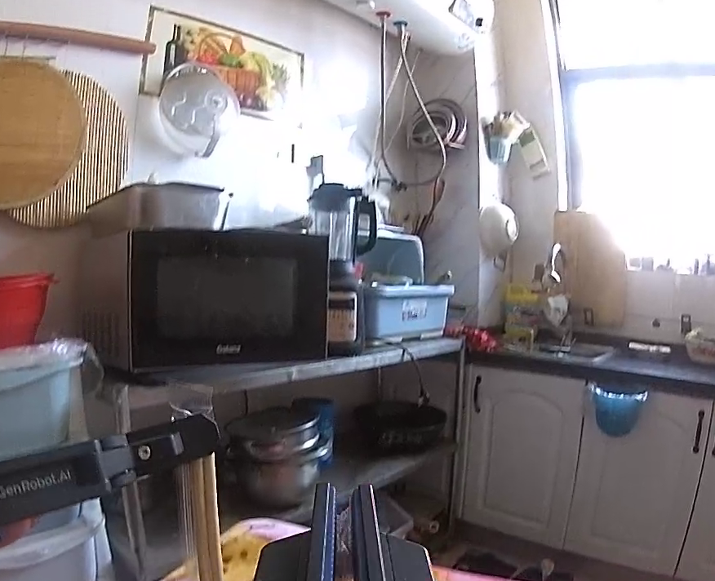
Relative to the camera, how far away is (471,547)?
62.98 inches

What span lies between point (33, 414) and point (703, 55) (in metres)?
2.60

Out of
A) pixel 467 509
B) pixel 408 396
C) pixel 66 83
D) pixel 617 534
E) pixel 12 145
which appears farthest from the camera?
pixel 408 396

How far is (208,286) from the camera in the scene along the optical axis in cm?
89.5

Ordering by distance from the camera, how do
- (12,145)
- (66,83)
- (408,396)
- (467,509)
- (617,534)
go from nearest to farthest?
(12,145) → (66,83) → (617,534) → (467,509) → (408,396)

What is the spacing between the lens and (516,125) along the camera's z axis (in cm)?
196.9

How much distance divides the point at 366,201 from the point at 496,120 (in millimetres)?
1009

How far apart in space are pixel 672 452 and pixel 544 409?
443 mm

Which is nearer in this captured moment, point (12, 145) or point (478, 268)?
point (12, 145)

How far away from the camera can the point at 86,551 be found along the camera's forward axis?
74.3 cm

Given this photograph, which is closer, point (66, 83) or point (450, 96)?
point (66, 83)

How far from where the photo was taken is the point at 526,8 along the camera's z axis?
6.780 feet

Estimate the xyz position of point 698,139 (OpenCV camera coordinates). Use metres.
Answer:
(1.414, -0.703, 1.688)

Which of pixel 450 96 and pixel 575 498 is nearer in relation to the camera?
pixel 575 498

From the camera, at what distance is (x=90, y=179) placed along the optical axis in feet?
3.47

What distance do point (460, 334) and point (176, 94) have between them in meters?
1.16

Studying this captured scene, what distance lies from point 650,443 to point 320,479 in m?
0.97

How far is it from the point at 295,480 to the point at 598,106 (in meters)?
2.00

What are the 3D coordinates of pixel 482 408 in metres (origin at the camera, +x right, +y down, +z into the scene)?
(0.427, 0.389, 1.626)

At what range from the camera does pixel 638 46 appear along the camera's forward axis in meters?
1.84

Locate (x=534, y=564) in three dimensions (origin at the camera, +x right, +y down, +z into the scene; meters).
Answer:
(0.613, 0.900, 1.435)

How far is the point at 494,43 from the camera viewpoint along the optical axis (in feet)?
6.77

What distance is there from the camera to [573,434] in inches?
55.44
